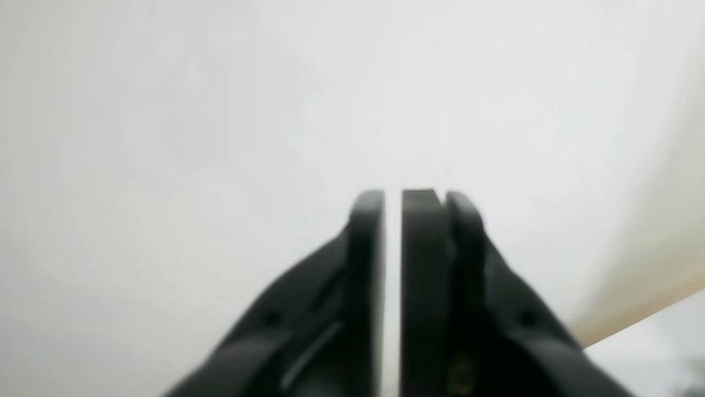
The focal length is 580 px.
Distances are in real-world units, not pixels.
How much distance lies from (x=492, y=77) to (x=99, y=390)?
1.462 ft

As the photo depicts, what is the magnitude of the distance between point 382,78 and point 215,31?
12.8 cm

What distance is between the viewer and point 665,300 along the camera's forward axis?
74.3cm

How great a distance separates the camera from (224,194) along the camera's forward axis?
473mm

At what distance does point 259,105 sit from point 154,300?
19.1 centimetres

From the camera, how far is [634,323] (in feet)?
2.441

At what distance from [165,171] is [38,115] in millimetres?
86

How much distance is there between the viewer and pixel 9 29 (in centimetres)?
38.3

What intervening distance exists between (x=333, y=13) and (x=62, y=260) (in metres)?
0.275

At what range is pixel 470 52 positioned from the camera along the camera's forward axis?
0.480 m

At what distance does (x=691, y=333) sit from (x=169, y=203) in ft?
2.155

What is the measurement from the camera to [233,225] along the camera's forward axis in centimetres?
48.9

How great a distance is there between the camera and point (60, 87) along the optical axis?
404 mm

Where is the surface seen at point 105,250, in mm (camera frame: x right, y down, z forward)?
(-189, 42, 466)

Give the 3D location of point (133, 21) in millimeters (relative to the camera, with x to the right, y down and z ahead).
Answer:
(-139, -111, 400)

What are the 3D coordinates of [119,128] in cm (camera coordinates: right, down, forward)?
(-16.0, -4.7, 42.6)

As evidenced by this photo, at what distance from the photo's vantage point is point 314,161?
1.585 feet

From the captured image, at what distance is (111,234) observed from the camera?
46.1 cm
